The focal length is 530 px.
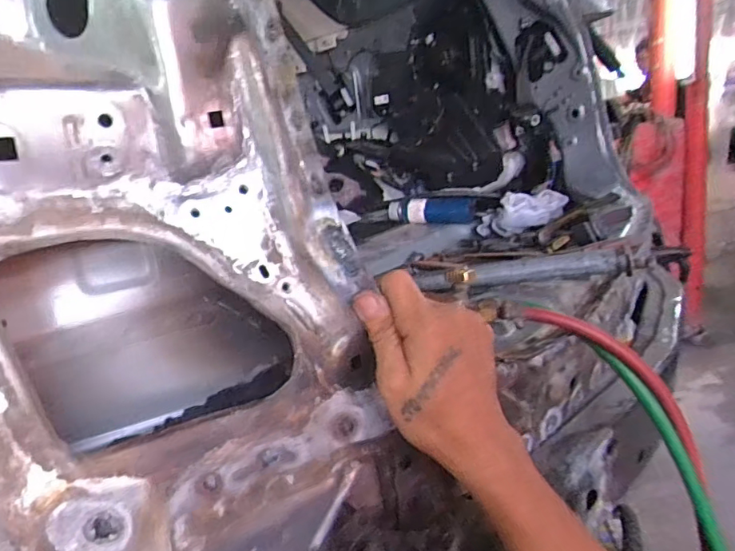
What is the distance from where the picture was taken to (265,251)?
0.324m

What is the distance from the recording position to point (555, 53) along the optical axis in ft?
4.159

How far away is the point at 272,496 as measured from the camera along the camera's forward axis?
323 mm

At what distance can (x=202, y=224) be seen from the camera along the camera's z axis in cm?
31.2

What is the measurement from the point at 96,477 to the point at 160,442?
0.034 metres

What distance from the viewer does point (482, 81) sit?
140.7 centimetres

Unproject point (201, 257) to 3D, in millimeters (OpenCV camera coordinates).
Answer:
(-99, -11, 312)

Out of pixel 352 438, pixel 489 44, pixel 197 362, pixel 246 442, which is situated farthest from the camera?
pixel 489 44

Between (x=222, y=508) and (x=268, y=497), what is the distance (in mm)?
28

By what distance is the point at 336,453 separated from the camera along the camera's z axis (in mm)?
350

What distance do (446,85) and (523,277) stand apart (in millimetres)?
1062

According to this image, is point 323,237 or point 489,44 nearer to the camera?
point 323,237

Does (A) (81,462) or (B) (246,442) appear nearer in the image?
(A) (81,462)

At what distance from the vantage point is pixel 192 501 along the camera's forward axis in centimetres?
29.3

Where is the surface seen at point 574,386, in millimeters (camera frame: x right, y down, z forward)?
(200, 108, 508)

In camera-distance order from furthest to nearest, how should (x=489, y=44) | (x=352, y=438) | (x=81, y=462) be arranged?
1. (x=489, y=44)
2. (x=352, y=438)
3. (x=81, y=462)

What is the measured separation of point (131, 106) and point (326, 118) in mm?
1616

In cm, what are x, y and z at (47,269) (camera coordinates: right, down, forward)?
(-21.0, -0.4, 34.4)

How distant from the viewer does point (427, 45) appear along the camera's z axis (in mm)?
1448

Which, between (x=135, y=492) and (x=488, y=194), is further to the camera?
(x=488, y=194)

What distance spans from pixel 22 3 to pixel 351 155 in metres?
1.316

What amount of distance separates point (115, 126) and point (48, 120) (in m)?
0.032

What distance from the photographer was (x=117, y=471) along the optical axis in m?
0.273
